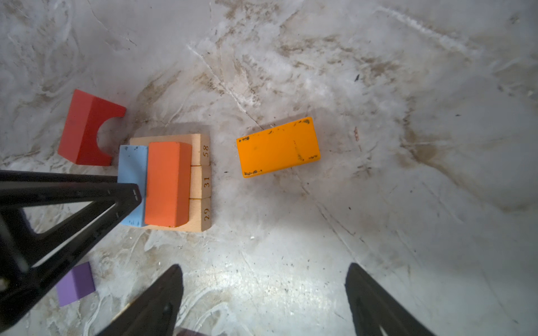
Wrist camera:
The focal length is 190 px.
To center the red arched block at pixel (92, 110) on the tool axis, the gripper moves 15.1 centimetres left and 5.4 centimetres up.
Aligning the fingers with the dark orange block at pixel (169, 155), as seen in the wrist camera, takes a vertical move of 3.0 centimetres up.
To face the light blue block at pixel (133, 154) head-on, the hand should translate 10.4 centimetres left and 2.7 centimetres up.
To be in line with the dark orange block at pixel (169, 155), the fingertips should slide 7.1 centimetres left.
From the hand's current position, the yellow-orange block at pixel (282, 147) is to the right.
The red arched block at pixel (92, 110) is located 19.5 centimetres from the end effector's fingertips.
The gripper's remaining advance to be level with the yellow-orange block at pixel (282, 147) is 6.3 centimetres.
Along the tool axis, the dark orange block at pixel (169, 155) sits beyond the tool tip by 7.0 centimetres.
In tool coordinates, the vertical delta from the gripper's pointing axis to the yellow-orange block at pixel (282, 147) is 3.8 centimetres up.
